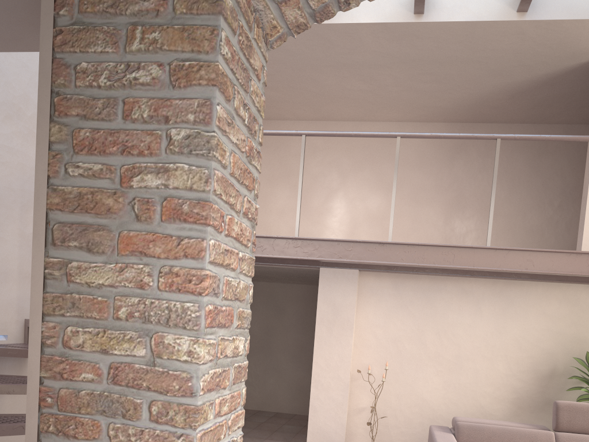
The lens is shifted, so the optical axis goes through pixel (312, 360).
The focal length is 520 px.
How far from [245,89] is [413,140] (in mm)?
6346

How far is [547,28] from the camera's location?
15.5 ft

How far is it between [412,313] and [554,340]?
56.1 inches

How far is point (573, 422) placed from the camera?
4.36 m

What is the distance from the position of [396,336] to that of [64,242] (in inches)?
176

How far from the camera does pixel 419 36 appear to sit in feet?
16.4

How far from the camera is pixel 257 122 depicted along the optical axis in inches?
58.7

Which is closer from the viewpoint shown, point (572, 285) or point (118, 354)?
point (118, 354)

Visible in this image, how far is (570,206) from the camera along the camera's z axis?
6814 millimetres

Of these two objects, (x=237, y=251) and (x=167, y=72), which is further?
(x=237, y=251)

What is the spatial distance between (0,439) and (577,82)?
6.54 m

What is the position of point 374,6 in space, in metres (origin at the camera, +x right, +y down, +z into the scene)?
(0.58, -3.27, 4.83)

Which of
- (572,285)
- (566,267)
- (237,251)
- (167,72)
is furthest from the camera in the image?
(572,285)

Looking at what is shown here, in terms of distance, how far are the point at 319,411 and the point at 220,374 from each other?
4.16 metres

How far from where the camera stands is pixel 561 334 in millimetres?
5220

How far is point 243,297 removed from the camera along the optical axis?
4.93 ft

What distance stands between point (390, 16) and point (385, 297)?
260 cm

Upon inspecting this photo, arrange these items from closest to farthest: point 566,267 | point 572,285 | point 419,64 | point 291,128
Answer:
point 566,267, point 572,285, point 419,64, point 291,128

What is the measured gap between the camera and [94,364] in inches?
50.0

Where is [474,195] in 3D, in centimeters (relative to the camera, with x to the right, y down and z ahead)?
(218, -221, 700)

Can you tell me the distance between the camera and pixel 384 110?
22.2ft

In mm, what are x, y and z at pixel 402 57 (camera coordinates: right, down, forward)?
(938, -3146, 5424)

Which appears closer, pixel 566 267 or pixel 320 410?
pixel 566 267
